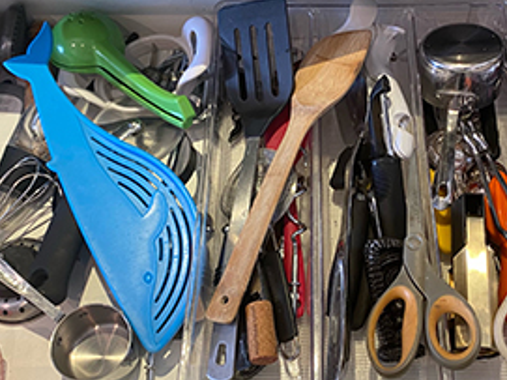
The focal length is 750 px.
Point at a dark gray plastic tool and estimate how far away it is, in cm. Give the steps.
Pixel: (257, 109)
Endpoints: (223, 379), (264, 0)
Size in pixels = √((264 − 223)² + (379 − 0)²) = 381 px
Physical size ≈ 36.3 cm
Distance from the camera = focal length × physical size / size in pixels = 750 × 36.3 / 381 = 71.5 cm
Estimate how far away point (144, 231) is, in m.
0.658
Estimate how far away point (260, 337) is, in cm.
59.7
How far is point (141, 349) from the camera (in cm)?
64.3
